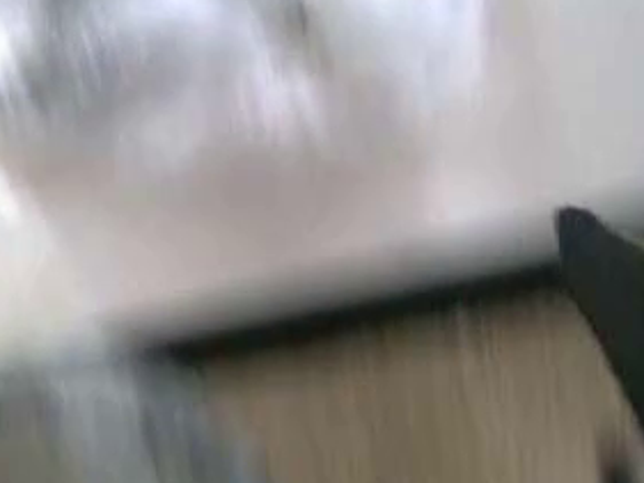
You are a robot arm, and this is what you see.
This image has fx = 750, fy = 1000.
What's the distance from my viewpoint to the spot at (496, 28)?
Roughly 44.2 cm from the viewpoint.
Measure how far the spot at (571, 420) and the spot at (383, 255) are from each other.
14.1 cm
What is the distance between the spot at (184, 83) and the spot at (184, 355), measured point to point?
approx 23.7 cm
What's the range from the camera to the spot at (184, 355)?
About 59.0 cm.
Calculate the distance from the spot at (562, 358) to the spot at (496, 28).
The distance is about 18.8 cm.
